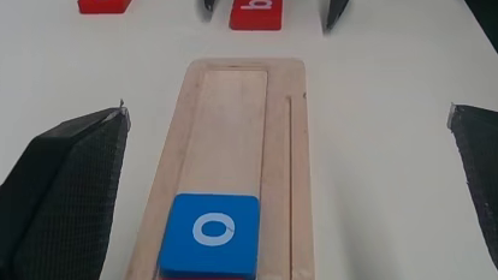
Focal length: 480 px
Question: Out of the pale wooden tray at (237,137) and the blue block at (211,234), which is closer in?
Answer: the blue block

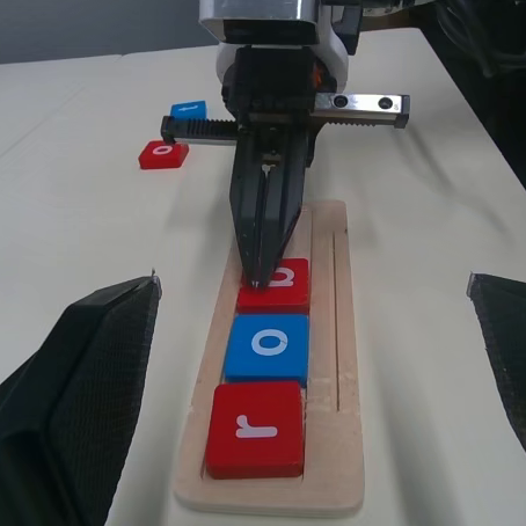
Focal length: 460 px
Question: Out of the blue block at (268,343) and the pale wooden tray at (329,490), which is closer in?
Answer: the pale wooden tray

